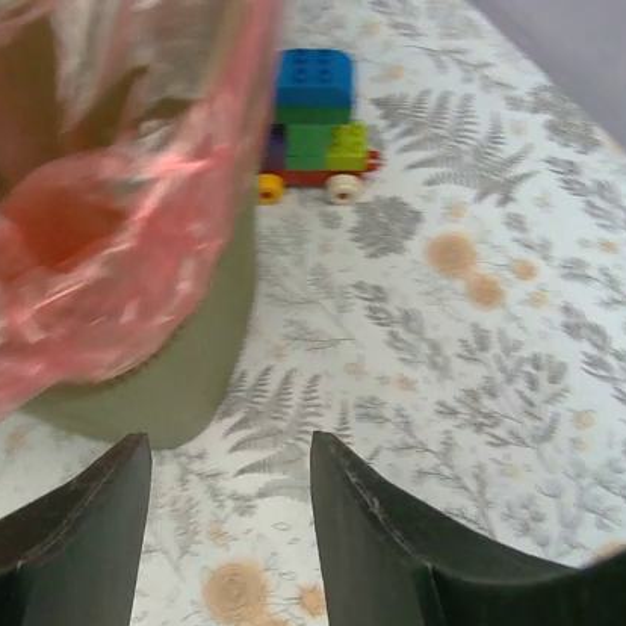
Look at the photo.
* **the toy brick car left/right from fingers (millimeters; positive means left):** -63
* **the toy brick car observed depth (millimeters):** 460
